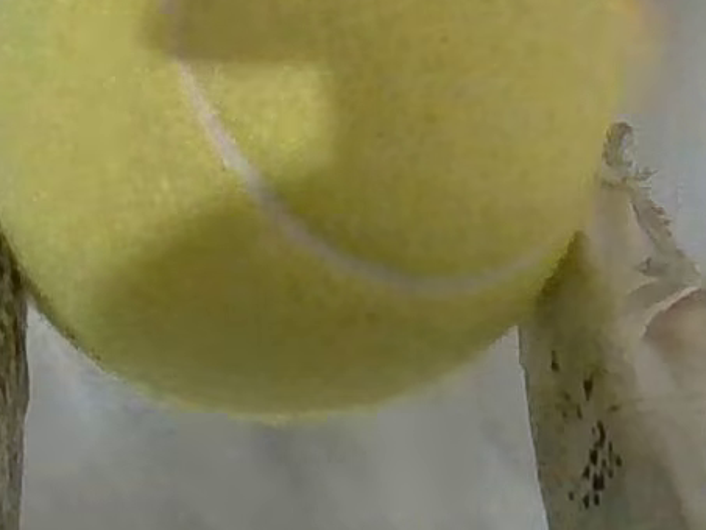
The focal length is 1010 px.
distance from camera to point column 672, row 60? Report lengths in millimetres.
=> approximately 274 mm
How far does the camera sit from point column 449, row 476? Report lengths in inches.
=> approximately 14.5 in
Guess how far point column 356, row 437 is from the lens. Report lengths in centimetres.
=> approximately 35.1 cm
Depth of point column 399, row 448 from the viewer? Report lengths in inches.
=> approximately 14.1 in
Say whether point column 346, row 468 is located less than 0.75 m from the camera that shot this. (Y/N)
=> Y
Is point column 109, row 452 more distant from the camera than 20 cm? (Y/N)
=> Y
